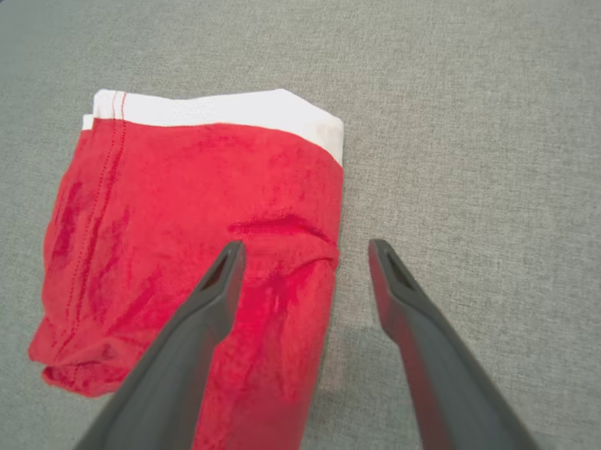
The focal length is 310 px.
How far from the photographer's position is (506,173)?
166 millimetres

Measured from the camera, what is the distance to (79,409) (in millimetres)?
182

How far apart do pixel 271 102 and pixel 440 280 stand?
4.93 inches

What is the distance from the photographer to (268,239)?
14.5 centimetres

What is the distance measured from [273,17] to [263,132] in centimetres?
14.1

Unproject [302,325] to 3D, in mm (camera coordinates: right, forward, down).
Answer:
(1, 138, 45)

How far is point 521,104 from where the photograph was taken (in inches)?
6.95

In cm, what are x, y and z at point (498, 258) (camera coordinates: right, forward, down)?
(9.9, 15.5, 1.7)

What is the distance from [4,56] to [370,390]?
0.452m

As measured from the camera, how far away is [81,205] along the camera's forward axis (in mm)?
162

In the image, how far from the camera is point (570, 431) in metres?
0.133

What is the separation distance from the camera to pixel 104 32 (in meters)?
0.271

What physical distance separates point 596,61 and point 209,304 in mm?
255

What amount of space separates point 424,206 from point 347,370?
0.095m

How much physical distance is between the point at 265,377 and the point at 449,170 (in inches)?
5.59

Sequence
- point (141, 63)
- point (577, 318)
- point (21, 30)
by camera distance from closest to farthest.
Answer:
point (577, 318), point (141, 63), point (21, 30)

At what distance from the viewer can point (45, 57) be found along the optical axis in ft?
0.910

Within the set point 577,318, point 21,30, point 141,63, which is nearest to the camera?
point 577,318

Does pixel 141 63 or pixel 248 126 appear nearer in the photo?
pixel 248 126

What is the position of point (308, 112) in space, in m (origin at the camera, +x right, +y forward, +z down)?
(0.004, 0.158, -0.058)

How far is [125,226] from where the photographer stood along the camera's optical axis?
0.161m

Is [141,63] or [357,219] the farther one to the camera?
[141,63]

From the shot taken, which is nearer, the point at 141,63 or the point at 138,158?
the point at 138,158
